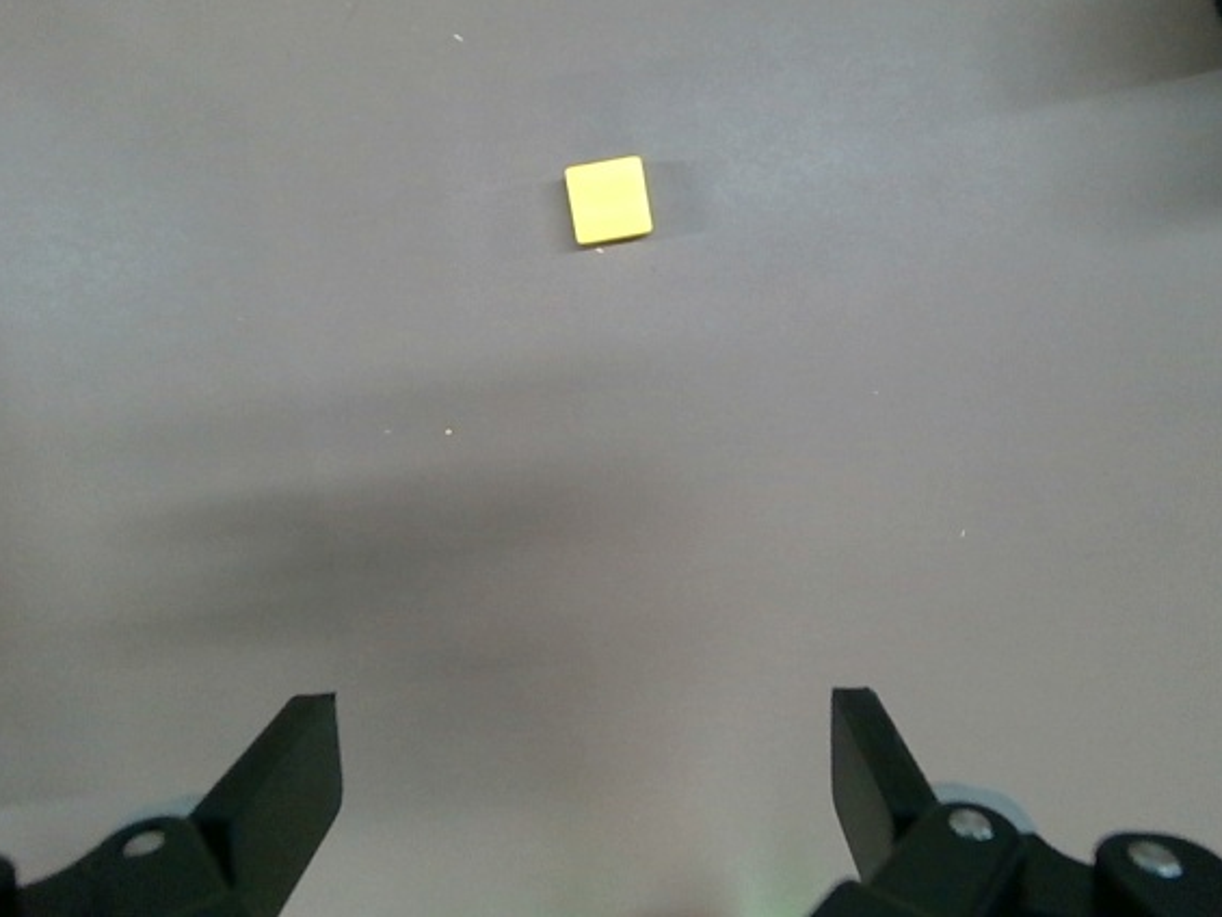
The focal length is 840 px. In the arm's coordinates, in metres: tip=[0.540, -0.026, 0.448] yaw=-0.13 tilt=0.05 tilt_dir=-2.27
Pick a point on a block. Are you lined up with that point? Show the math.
Block: pixel (608, 202)
Going straight down, the gripper lands at: (638, 383)
Offset right in the image ≈ -0.016 m
Offset up in the image ≈ 0.125 m
Image right, in the arm's axes = (cos(yaw), sin(yaw)) = (cos(-0.13), sin(-0.13)) = (0.992, -0.130)
Image up, in the arm's axes = (-sin(yaw), cos(yaw)) = (0.130, 0.992)
Move = offset right × image right + offset up × image up = -0.016 × (0.992, -0.130) + 0.125 × (0.130, 0.992) = (0.000, 0.126) m
New position = tip + move = (0.540, -0.026) + (0.000, 0.126) = (0.540, 0.100) m
Distance to move = √(0.000² + 0.126²) = 0.126 m
Lined up (within 0.02 m)? 0.126 ≥ 0.02, so no
